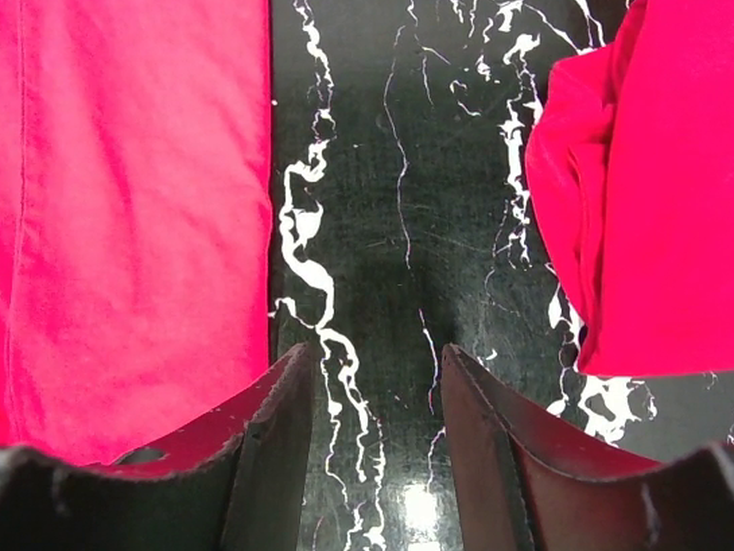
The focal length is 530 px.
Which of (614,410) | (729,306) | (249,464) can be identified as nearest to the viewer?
(249,464)

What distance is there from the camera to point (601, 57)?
0.28 meters

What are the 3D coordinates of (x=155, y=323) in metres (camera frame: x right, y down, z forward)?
(-0.107, 0.025, 0.268)

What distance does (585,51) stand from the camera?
0.28 m

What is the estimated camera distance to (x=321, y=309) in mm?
279

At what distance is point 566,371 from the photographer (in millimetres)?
271

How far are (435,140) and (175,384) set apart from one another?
0.604 feet

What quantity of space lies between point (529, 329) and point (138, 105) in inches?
9.37

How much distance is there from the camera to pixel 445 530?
10.57 inches

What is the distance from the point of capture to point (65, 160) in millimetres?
280

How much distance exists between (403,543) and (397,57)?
0.846 ft

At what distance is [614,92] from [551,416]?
0.752 ft

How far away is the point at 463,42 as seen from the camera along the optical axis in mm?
286

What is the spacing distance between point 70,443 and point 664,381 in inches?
12.10

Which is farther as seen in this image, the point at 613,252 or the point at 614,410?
the point at 614,410

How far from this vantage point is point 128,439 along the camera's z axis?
0.26m

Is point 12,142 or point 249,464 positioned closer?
point 249,464

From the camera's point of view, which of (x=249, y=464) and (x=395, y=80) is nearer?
(x=249, y=464)

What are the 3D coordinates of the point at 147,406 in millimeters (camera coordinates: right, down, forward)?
(-110, 66, 265)

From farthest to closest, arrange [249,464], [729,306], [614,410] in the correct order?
[614,410], [729,306], [249,464]

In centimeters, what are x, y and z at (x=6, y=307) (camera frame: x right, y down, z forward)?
(-18.3, 1.7, 27.0)

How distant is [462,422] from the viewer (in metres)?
0.12

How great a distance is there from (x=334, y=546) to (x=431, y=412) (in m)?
0.09
